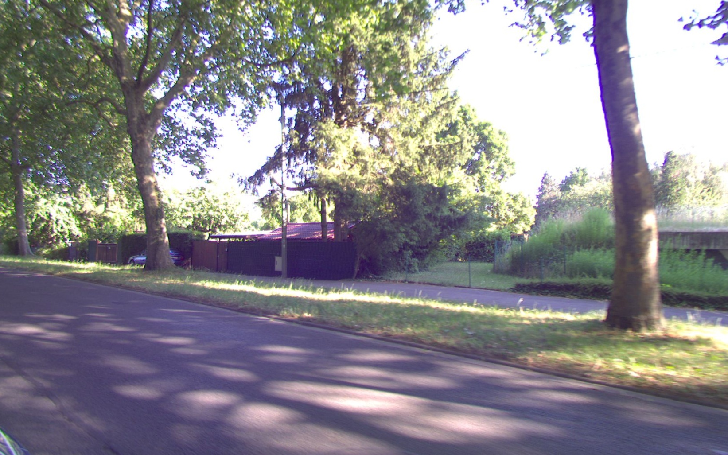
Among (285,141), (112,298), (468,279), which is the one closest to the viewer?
(112,298)

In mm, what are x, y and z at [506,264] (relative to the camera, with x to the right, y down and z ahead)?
(7164, 1831, 22364)

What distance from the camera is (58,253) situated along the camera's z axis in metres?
40.1

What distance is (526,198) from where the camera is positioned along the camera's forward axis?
129ft

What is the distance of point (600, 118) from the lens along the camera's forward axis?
6.03 meters

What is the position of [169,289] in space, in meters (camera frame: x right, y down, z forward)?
(-4.83, 1.49, 10.95)

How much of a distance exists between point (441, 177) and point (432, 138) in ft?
8.10

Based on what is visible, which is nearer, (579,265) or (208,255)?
(579,265)

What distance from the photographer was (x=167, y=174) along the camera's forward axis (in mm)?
21337

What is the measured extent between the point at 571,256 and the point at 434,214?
582 cm

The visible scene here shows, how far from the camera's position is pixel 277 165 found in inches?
824

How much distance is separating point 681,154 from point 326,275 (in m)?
60.9

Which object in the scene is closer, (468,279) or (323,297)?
(323,297)

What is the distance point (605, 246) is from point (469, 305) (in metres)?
10.0

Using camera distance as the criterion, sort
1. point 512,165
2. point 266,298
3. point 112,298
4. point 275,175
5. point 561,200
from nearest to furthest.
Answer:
1. point 266,298
2. point 112,298
3. point 275,175
4. point 512,165
5. point 561,200

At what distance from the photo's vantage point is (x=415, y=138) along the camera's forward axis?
18.8m

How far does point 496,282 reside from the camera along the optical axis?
17.6m

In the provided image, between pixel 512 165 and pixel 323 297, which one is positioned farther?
pixel 512 165

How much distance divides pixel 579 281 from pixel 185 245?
73.6 ft

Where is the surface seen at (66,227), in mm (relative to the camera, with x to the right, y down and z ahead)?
(-26889, -40, 39673)

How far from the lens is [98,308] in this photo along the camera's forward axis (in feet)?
29.7

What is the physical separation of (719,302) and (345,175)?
37.7ft

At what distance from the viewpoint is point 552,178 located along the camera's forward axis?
3154 inches
